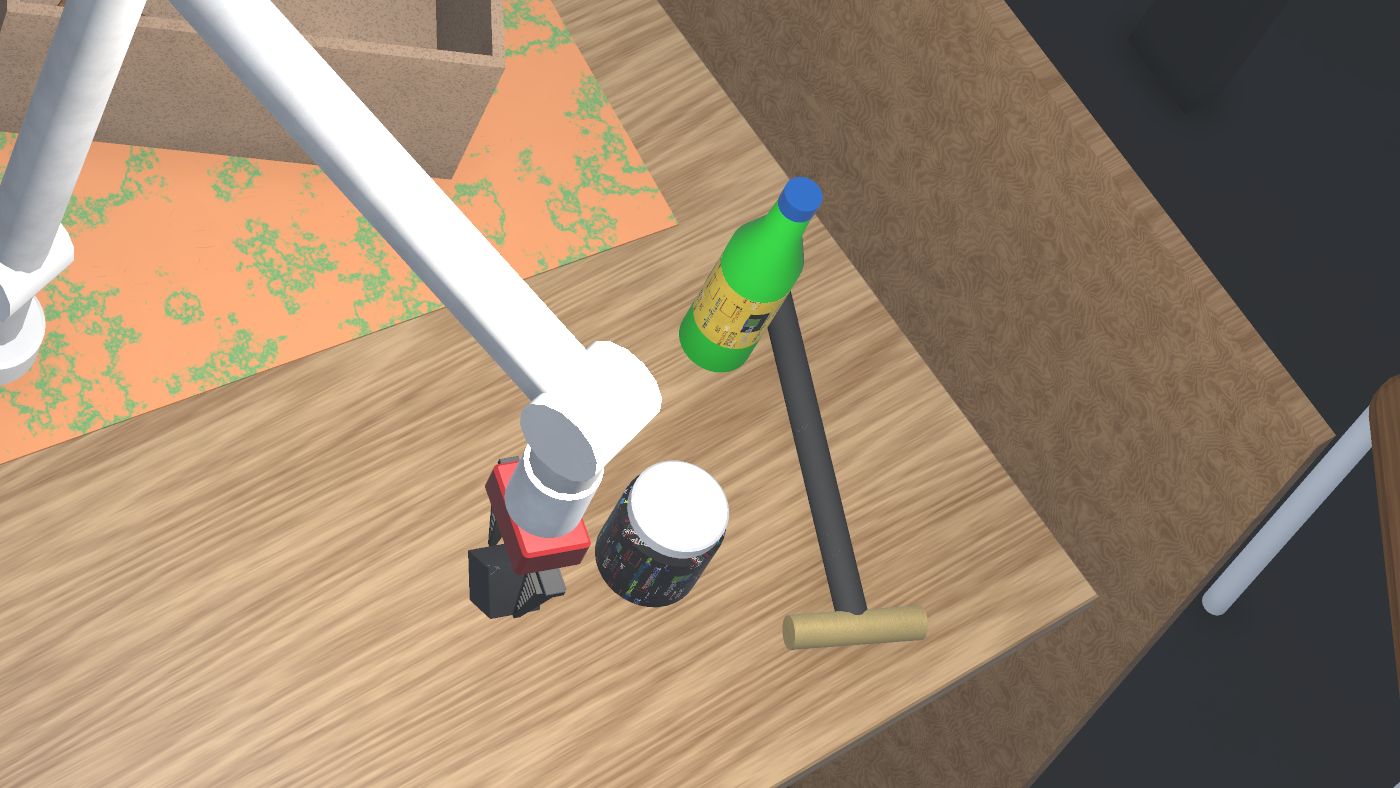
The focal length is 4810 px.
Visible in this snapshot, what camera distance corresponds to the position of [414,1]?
152.19 inches

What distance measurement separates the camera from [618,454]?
3.730m

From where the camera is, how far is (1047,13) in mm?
5221

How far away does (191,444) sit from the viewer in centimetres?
362.7

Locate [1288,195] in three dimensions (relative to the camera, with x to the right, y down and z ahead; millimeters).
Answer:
(636, -214, 5200)

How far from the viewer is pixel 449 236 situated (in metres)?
3.111

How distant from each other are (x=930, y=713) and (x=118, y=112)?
43.45 inches

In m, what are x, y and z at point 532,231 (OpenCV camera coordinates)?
(-0.132, -0.128, 3.799)

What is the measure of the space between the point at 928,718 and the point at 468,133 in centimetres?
93.0

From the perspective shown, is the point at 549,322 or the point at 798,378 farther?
the point at 798,378

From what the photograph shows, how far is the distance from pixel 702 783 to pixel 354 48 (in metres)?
0.612

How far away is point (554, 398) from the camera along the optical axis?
3113 mm

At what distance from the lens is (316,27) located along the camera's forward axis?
3827 millimetres

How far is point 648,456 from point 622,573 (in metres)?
0.131

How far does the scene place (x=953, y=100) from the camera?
3965mm

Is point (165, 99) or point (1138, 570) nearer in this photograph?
point (165, 99)

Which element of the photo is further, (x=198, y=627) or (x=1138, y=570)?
(x=1138, y=570)
